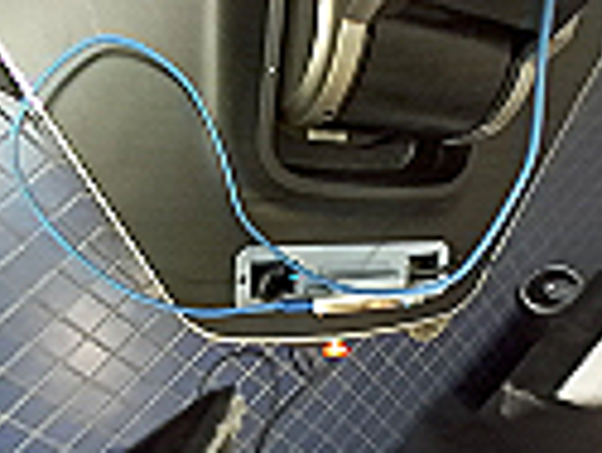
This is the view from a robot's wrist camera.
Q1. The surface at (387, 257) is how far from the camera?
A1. 394 millimeters

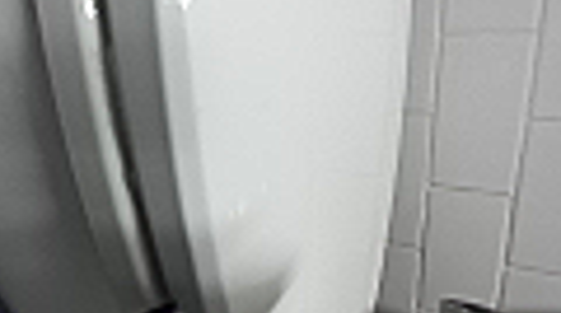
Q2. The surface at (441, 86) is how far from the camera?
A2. 467 millimeters

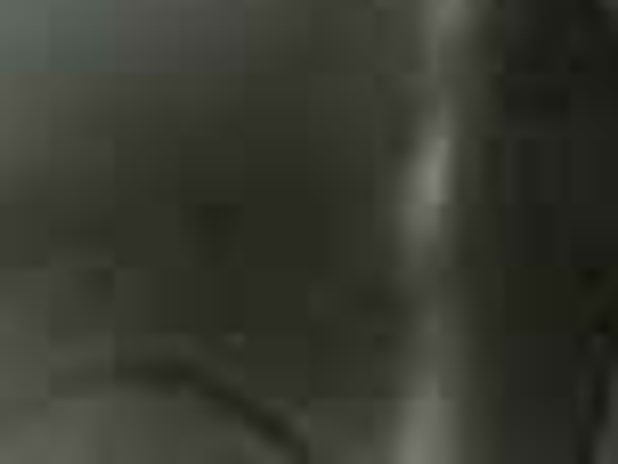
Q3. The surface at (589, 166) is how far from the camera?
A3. 146 millimeters

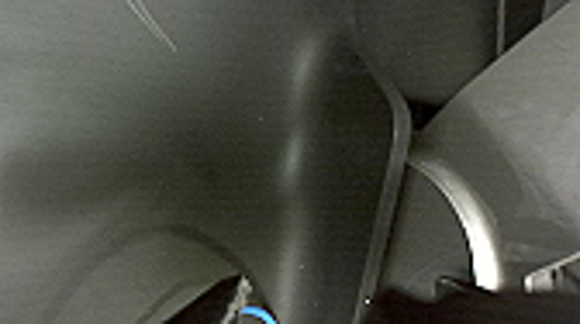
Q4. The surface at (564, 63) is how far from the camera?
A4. 108 millimeters

